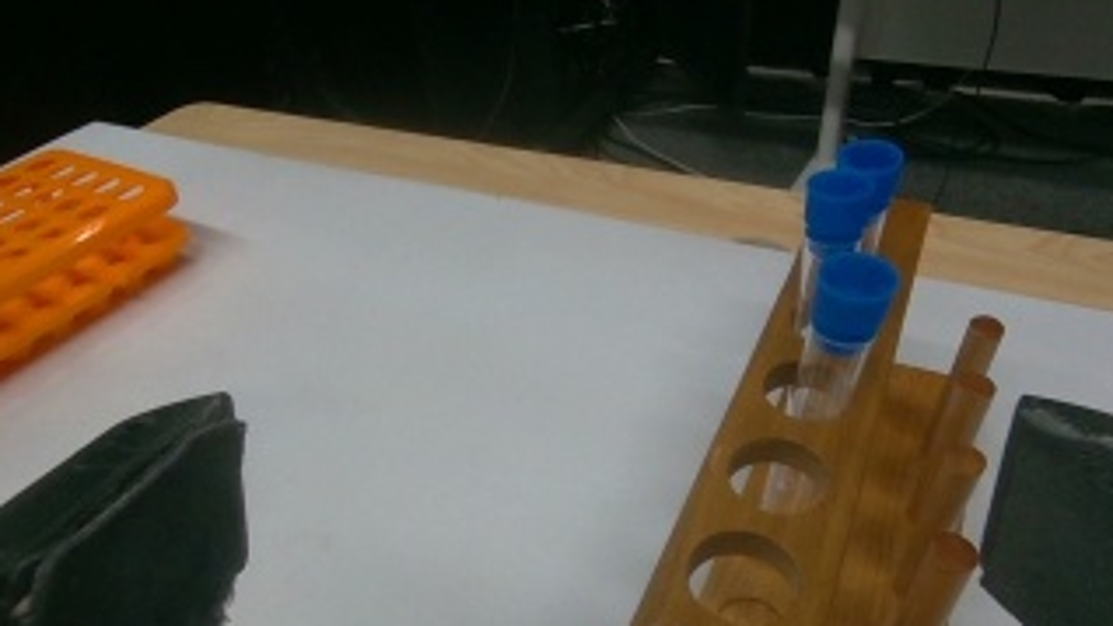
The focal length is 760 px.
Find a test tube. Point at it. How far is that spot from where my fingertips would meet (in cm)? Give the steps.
Where the fingertips would meet: at (594, 424), depth ≈ 11.2 cm
Test tube: at (852, 292), depth ≈ 15.9 cm
Ahead = object depth − fingertip depth = 15.9 − 11.2 = 4.7 cm
Right of the fingertips ≈ 5.8 cm
Down from the fingertips ≈ -2.5 cm
Distance = √(ahead² + right² + down²) = √(4.7² + 5.8² + (-2.5)²) = 7.9 cm
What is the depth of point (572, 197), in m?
0.493
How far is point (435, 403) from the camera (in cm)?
32.9
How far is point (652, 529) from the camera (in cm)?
26.8
